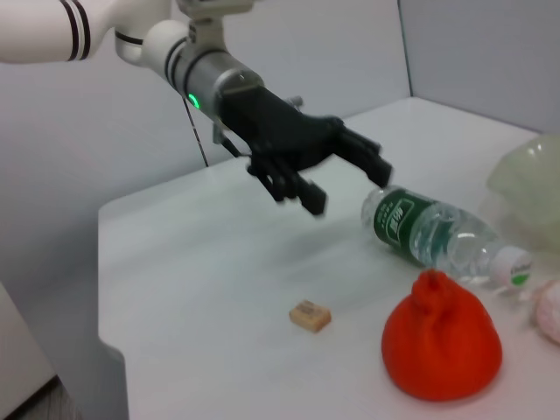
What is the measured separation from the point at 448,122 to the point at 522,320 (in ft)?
1.561

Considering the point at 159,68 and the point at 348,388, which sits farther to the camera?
the point at 159,68

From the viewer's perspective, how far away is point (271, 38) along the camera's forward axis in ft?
2.906

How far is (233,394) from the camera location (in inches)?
16.75

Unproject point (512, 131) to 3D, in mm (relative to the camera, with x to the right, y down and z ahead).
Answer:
(313, -110, 739)

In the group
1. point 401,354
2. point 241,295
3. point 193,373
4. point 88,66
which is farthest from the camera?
point 88,66

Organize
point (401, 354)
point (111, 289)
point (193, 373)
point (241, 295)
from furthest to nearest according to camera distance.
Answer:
point (111, 289)
point (241, 295)
point (193, 373)
point (401, 354)

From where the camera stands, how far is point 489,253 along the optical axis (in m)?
0.435

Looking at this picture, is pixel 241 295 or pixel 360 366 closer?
pixel 360 366

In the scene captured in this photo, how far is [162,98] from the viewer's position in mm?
877

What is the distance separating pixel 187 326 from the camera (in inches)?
20.55

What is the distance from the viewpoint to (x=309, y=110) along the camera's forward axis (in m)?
0.960

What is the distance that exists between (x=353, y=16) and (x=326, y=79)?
111 mm

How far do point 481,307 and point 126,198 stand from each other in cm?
65.1

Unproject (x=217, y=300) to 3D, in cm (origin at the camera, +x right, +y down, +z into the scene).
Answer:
(-7.1, 9.3, 55.0)

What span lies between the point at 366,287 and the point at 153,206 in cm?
43.2

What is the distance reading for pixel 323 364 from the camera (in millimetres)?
430

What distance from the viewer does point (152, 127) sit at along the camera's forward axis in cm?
88.8

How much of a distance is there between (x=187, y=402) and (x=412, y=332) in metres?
0.191

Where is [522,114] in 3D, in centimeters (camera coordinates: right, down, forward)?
(32.4, -13.3, 73.2)

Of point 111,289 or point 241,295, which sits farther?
point 111,289

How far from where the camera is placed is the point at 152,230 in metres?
0.744

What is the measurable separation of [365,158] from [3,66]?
1.978 ft
